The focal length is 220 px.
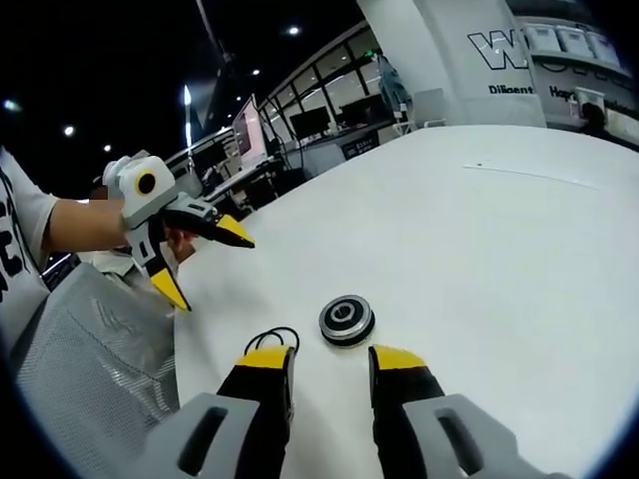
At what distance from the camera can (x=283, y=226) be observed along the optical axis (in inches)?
17.05

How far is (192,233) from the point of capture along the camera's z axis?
9.59 inches

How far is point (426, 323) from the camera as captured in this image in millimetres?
144

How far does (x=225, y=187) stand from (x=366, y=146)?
1.747m

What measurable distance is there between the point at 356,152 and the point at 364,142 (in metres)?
0.143

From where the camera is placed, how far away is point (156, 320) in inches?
10.41

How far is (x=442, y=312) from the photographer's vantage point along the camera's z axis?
0.145 meters

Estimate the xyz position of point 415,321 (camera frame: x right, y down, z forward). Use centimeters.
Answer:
(7.3, 6.3, 15.0)

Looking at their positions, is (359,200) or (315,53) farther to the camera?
(315,53)

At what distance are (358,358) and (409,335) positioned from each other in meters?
0.041

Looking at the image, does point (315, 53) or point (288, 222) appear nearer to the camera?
point (288, 222)

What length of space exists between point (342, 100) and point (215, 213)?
381.5 cm

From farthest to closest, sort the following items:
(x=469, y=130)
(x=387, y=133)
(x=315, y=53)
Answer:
(x=315, y=53) > (x=387, y=133) > (x=469, y=130)

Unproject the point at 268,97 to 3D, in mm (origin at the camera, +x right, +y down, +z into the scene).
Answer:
(-1089, -2988, 3900)

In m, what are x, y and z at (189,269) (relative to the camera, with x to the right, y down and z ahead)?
(-0.304, 0.068, 0.453)

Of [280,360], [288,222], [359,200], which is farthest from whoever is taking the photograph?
[288,222]

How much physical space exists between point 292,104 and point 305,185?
13.494ft

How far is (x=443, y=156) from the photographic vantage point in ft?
1.491

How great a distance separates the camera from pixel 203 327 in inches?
9.60

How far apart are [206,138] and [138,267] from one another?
474.3 cm

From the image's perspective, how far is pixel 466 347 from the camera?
0.364ft

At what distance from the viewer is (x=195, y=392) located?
0.154 meters
